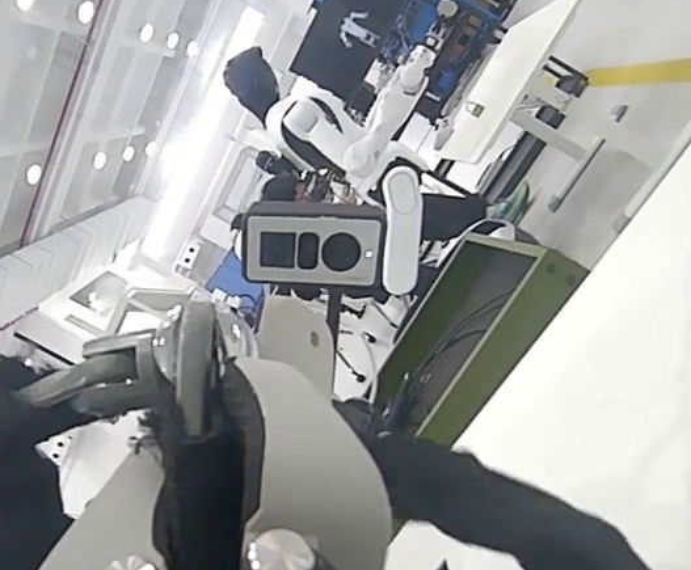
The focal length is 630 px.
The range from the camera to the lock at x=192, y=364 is 0.4 feet.
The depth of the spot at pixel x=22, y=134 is 17.2 feet.
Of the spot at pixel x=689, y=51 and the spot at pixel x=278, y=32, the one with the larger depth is the spot at pixel x=278, y=32.
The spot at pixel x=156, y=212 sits 19.0 feet from the camera.
